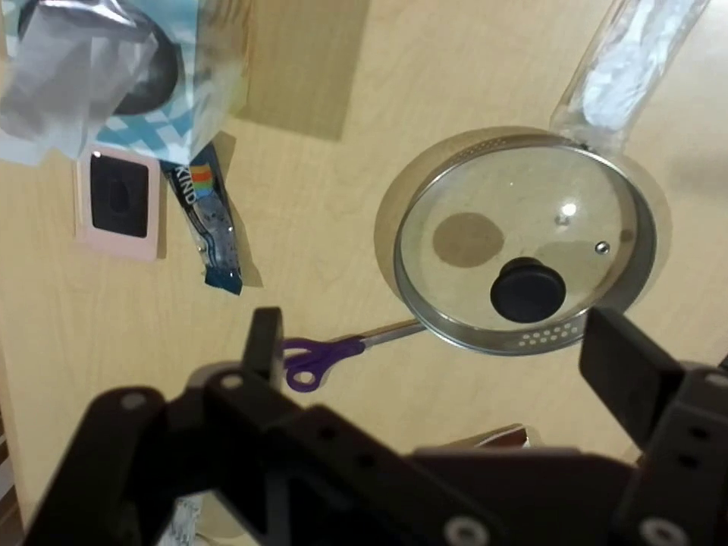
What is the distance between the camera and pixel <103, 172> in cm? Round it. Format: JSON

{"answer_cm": 48}

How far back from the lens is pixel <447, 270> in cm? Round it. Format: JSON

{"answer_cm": 52}

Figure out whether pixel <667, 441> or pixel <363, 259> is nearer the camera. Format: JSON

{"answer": "pixel <667, 441>"}

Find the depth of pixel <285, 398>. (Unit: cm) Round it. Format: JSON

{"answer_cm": 11}

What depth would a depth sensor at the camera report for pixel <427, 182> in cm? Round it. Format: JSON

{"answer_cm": 47}

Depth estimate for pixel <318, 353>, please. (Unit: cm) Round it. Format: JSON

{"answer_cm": 58}

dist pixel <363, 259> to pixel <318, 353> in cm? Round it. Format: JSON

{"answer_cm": 12}

